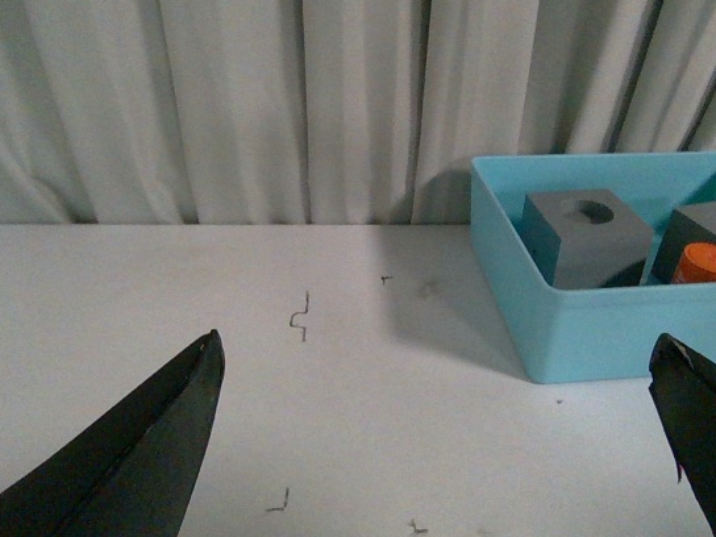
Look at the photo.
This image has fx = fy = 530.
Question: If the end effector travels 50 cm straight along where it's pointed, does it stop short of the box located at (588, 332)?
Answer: No.

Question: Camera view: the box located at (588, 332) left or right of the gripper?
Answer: From the hand's current position, the box located at (588, 332) is to the right.

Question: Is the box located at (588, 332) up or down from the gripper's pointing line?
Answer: In the gripper's own frame, pointing straight at the box located at (588, 332) requires the gripper to move down.

